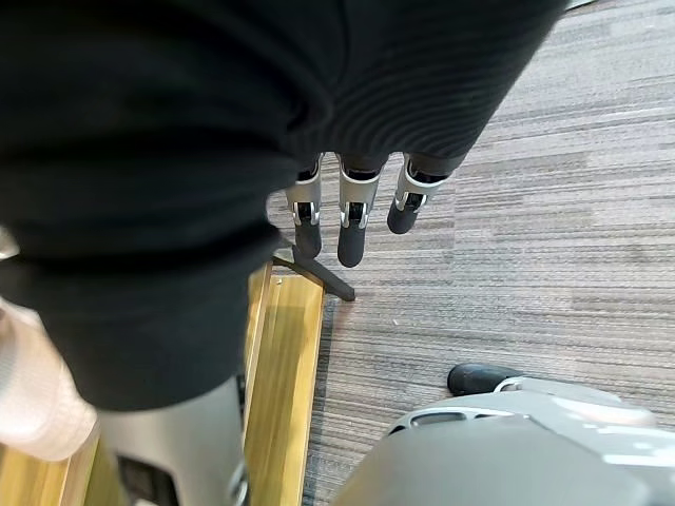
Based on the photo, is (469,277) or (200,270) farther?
(469,277)

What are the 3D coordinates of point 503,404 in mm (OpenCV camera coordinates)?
(85, 68, 154)

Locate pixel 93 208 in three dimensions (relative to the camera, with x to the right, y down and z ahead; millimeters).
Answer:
(-29, -7, 39)

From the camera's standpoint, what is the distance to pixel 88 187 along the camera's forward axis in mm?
38

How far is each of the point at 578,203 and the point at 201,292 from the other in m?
0.61

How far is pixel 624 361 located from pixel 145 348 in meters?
0.58

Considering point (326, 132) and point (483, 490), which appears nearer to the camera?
point (326, 132)

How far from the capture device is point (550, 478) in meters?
0.09

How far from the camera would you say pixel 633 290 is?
44.0cm

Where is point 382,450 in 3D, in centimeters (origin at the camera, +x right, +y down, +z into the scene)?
(2.0, 7.0, 11.9)

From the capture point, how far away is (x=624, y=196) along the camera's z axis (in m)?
0.47

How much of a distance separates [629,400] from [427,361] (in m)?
0.26

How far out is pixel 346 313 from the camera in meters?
0.60

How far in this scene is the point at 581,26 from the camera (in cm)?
56.5

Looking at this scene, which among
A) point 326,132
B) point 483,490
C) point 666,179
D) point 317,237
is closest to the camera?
point 326,132

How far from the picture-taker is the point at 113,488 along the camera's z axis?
0.23 metres

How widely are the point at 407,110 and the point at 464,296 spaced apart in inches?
20.28

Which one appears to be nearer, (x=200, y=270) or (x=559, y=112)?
(x=200, y=270)

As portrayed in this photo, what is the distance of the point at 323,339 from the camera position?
604 millimetres

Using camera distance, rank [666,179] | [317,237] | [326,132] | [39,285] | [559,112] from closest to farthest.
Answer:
1. [39,285]
2. [326,132]
3. [317,237]
4. [666,179]
5. [559,112]

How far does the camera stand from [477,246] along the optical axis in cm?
53.7

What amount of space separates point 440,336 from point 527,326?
0.419ft
